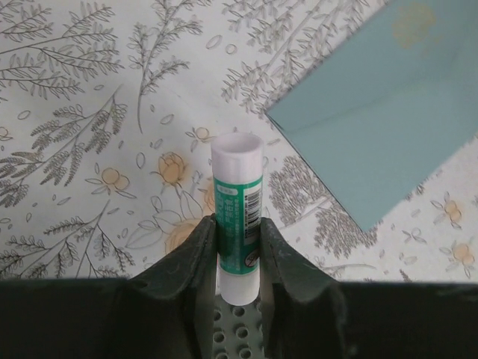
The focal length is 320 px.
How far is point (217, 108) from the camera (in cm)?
20.4
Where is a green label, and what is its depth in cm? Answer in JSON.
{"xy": [238, 197], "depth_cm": 12.1}
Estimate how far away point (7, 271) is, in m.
0.204
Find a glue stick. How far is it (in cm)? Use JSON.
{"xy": [236, 147], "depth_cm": 11.5}
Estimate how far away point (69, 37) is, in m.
0.189
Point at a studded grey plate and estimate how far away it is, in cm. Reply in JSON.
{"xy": [236, 319], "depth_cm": 21.6}
